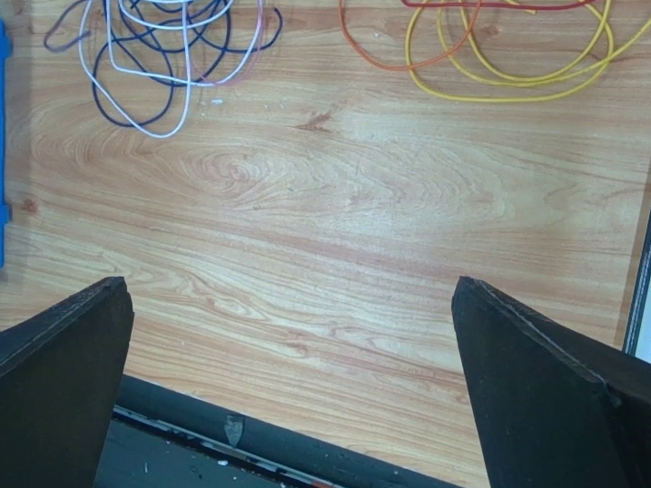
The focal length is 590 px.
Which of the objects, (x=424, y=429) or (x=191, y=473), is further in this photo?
(x=191, y=473)

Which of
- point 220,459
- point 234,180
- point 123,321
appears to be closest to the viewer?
point 123,321

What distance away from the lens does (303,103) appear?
362mm

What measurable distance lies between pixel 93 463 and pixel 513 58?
282mm

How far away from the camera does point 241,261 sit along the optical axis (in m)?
0.394

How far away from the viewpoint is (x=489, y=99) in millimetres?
303

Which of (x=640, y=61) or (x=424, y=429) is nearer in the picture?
(x=640, y=61)

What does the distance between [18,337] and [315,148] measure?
0.910 feet

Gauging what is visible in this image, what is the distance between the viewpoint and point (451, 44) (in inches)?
12.76

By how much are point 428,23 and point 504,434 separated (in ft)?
0.875

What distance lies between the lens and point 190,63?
39.0 cm

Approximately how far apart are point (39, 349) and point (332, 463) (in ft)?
1.119

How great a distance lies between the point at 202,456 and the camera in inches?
16.74

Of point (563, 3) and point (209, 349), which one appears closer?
point (563, 3)

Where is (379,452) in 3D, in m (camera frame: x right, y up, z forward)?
(0.033, -0.130, 0.372)

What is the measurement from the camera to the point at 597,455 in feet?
0.264

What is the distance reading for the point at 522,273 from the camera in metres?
0.325

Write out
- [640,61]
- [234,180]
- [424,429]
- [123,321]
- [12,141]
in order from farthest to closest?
[12,141]
[234,180]
[424,429]
[640,61]
[123,321]

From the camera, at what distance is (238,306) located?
0.399 m

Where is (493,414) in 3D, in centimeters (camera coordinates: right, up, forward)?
(3.4, -3.4, 12.1)

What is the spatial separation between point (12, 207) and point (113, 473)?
0.233m

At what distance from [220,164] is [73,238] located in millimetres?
149

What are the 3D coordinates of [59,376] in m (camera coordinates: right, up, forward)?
(-0.048, -0.024, 0.103)
